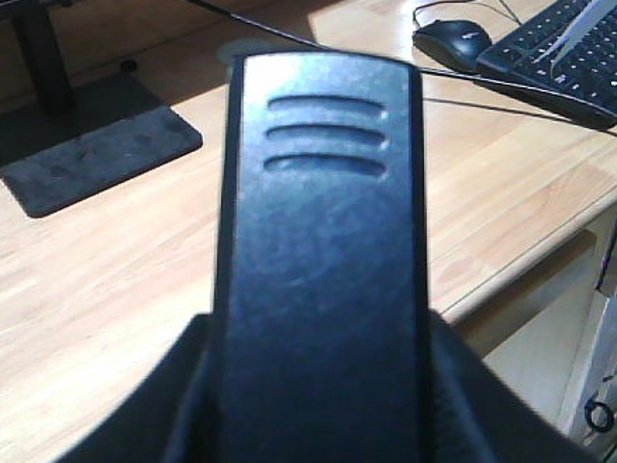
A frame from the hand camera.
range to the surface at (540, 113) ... 70.0 centimetres
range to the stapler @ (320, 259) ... 10.3 centimetres
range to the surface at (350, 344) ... 9.5 centimetres
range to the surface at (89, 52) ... 80.0 centimetres
